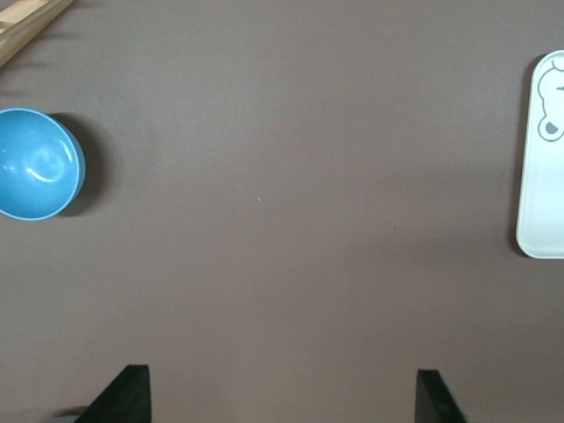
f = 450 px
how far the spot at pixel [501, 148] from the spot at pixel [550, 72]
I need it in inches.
Looks like 4.3 in.
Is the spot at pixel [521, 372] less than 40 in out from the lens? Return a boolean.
True
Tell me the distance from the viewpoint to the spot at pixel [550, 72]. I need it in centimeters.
Maybe 55.2 cm.
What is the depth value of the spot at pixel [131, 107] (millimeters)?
I'd estimate 600 mm.
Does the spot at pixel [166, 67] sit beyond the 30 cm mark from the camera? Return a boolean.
True
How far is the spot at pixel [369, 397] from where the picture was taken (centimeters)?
I'd estimate 63.7 cm.
